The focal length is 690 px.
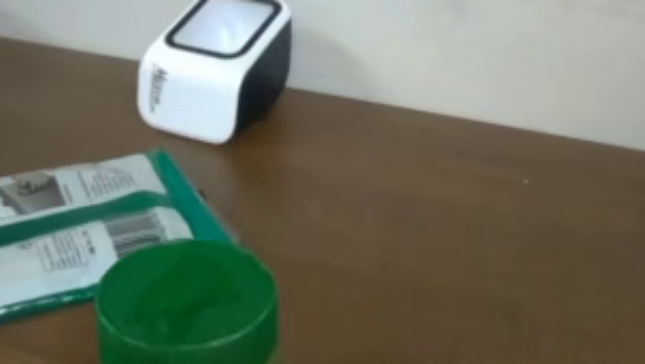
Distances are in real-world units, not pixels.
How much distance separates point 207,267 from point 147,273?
22mm

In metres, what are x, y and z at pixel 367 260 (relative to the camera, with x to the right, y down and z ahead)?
(0.028, 0.048, 0.423)

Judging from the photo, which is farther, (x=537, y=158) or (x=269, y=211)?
(x=537, y=158)

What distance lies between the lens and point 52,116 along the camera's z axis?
576 mm

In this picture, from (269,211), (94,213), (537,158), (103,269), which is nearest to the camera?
(103,269)

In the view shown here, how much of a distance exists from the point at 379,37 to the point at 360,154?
129 mm

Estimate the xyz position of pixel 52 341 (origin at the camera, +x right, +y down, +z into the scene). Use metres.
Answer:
(-0.134, 0.079, 0.349)

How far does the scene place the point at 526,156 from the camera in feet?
1.84

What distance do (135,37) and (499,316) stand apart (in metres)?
0.47

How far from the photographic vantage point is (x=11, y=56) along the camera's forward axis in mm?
688

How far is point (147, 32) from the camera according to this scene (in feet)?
2.25

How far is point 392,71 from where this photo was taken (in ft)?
2.06

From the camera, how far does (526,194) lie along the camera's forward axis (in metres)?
0.51

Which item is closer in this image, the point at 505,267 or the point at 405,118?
the point at 505,267

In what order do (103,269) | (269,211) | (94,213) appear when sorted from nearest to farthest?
(103,269)
(94,213)
(269,211)

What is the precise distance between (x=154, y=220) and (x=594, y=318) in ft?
0.86

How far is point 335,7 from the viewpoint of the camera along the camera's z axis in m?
0.62

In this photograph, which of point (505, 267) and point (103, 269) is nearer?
point (103, 269)

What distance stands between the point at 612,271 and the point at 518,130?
207 millimetres

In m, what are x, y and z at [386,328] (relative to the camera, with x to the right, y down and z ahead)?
(0.035, 0.079, 0.371)

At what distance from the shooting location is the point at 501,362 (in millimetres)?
352

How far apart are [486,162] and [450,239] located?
12.2 cm

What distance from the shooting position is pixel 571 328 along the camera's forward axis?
1.241 feet
